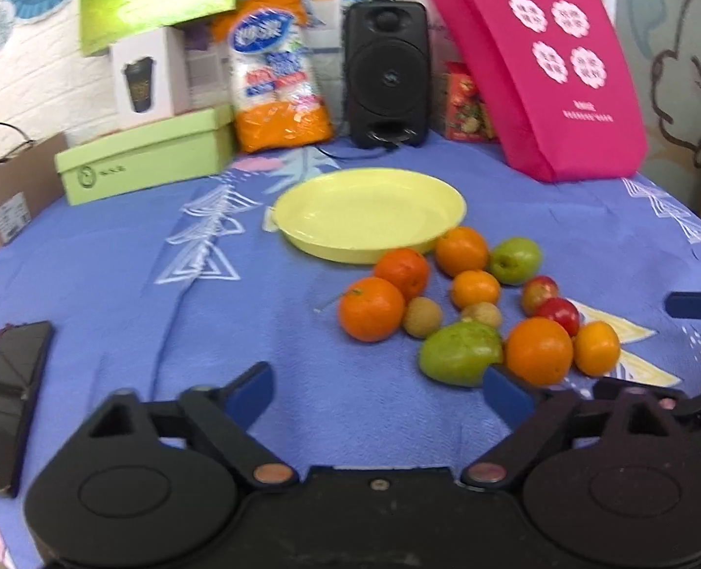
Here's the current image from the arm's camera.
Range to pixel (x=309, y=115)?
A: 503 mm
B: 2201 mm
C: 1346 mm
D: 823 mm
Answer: A
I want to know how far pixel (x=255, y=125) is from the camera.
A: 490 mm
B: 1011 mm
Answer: A
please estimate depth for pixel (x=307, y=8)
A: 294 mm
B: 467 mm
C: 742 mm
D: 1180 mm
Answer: B
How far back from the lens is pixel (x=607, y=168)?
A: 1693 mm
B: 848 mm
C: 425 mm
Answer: C
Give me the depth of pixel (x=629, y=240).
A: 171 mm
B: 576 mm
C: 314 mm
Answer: C
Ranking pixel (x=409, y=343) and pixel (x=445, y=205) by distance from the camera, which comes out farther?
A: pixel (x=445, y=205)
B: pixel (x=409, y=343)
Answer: A
